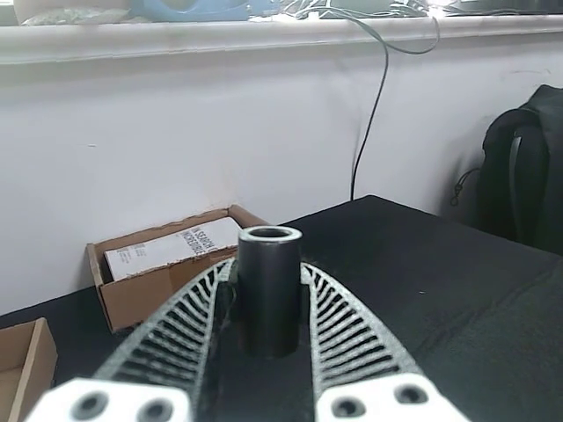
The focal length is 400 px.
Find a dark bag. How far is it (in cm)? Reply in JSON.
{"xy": [523, 168], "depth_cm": 65.6}
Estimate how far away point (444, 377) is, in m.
0.302
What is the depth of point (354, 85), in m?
0.612
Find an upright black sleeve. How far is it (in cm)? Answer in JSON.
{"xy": [270, 291], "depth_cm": 11.9}
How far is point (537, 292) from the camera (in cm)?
37.8
